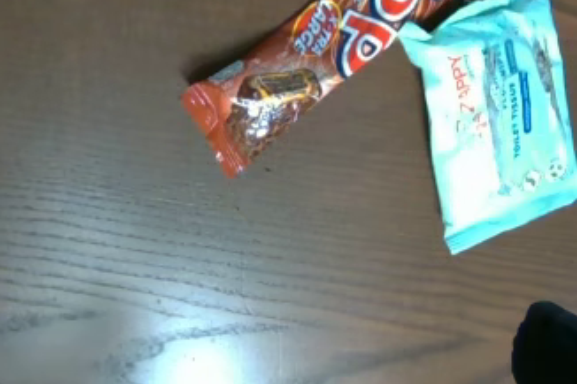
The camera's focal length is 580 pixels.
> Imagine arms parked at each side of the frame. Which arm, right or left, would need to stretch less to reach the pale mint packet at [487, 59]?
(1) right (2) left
(1)
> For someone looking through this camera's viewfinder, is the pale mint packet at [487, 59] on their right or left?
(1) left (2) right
(2)
